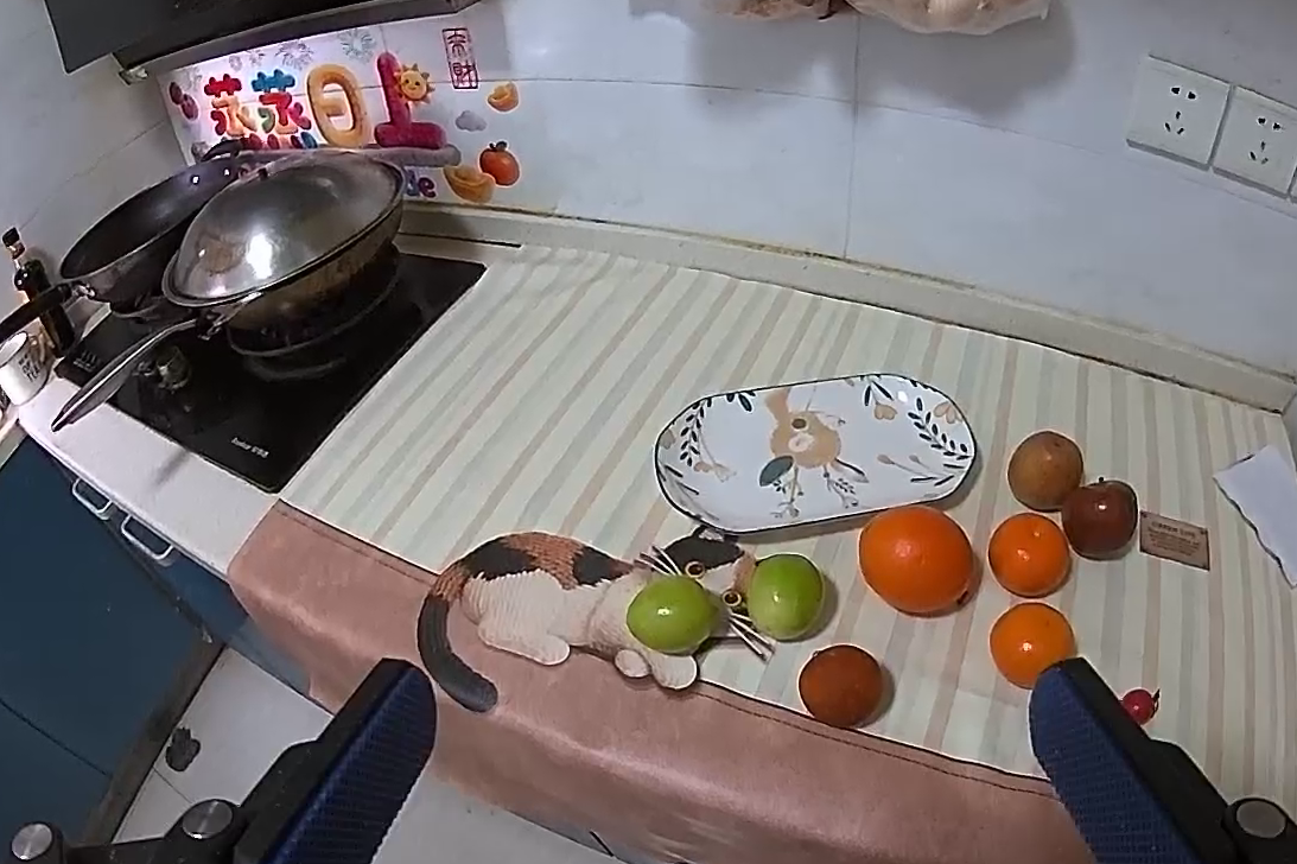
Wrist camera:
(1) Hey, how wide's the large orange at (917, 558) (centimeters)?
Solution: 8.5 cm
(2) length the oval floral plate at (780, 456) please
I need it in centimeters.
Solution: 28.3 cm
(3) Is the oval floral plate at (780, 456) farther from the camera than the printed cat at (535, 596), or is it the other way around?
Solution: the oval floral plate
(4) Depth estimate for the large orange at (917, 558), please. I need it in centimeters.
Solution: 50.2 cm
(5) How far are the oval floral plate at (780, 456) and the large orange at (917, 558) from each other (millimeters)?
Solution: 183 mm
